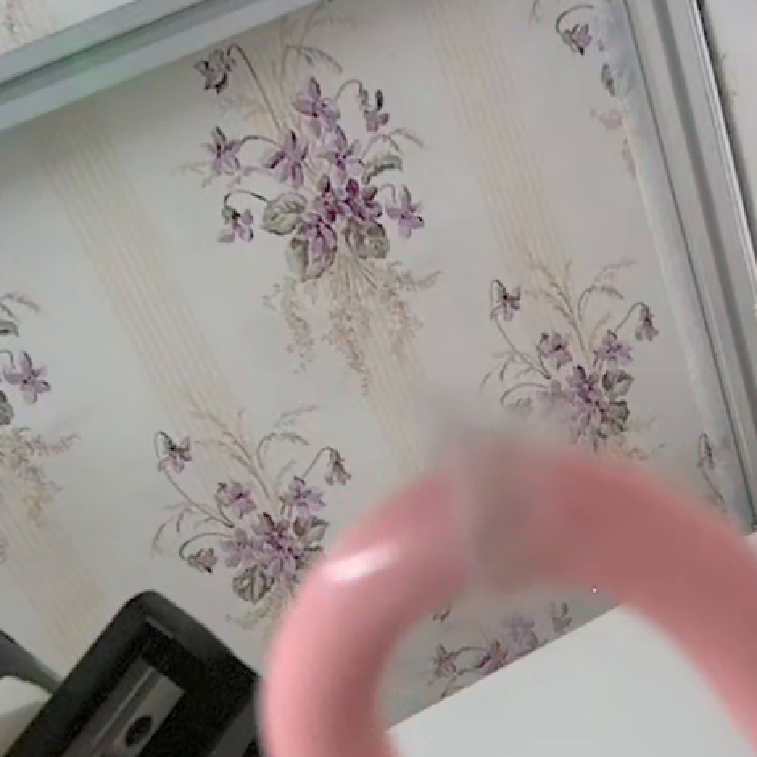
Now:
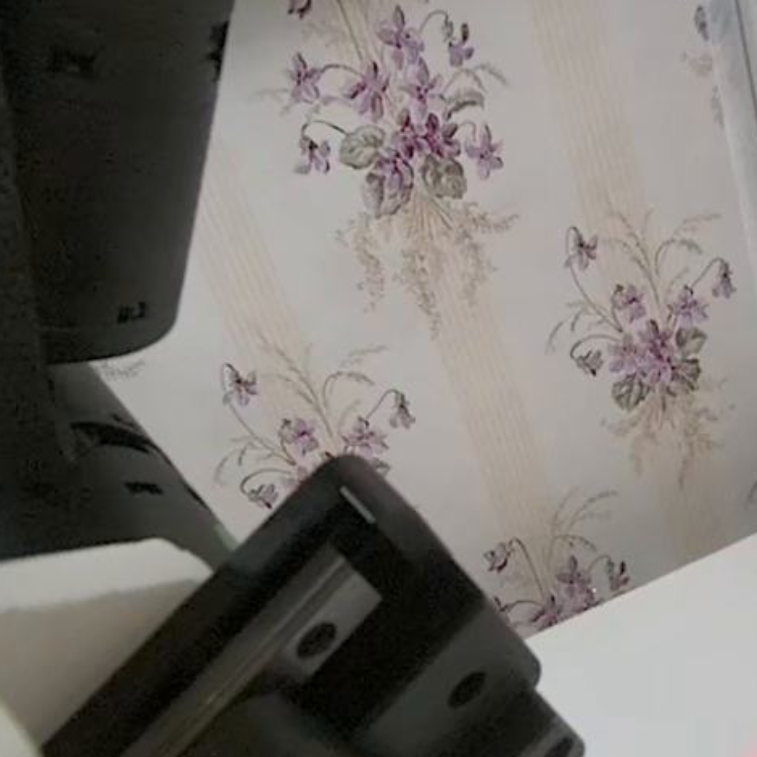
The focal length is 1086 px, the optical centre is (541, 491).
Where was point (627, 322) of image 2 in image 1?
[554, 369]
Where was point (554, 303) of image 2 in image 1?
[482, 354]
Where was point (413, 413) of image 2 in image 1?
[348, 469]
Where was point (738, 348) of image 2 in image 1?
[663, 389]
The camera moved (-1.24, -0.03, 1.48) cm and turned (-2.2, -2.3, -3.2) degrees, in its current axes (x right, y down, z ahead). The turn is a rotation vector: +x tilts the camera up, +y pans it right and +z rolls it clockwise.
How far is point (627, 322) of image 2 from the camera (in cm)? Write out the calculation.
In image 1: (554, 369)
Lens distortion: small, but non-square pixels can throw off triangulation
Depth ≈ 69.1 cm
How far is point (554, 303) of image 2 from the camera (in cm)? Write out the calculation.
In image 1: (482, 354)
Lens distortion: small, but non-square pixels can throw off triangulation
Depth ≈ 67.4 cm
